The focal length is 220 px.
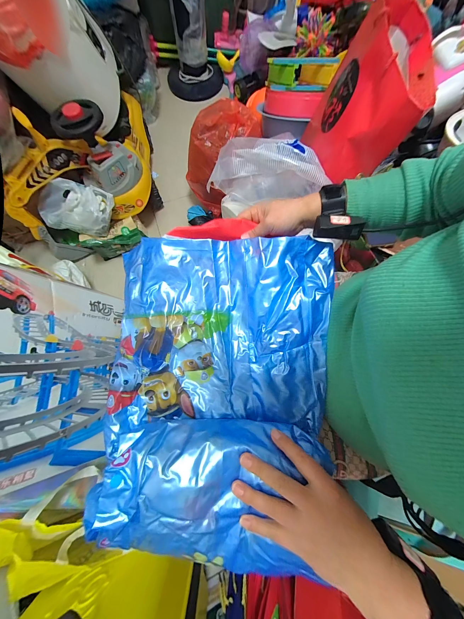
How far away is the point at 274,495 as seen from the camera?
250 mm

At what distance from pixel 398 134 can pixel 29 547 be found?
3.805ft

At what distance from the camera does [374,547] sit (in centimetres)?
21.6

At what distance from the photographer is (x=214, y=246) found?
0.352m

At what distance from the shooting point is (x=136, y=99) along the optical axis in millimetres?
852

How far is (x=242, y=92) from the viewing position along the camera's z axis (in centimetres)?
89.5

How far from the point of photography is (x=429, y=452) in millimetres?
196

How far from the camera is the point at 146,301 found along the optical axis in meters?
0.349

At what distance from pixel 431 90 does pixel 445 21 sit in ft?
1.948

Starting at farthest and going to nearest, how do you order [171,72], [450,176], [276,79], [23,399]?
[171,72] → [276,79] → [23,399] → [450,176]

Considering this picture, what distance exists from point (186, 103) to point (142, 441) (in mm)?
1332

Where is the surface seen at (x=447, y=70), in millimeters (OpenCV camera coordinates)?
(576, -639, 588)

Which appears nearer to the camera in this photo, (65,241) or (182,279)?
(182,279)

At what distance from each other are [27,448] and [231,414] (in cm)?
43.7

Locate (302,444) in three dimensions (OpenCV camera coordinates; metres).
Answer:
(0.093, 0.177, 0.289)

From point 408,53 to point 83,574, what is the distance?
1335mm

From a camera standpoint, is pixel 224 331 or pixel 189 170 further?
pixel 189 170

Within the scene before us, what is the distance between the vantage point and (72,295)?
55.9 cm

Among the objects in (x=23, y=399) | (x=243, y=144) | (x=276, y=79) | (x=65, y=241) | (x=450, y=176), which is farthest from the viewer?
(x=65, y=241)

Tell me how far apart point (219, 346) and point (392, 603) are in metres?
0.301

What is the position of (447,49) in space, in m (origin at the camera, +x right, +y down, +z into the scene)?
(0.567, -0.683, 0.578)

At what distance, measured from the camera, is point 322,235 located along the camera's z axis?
13.25 inches

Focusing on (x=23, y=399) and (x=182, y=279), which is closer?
(x=182, y=279)
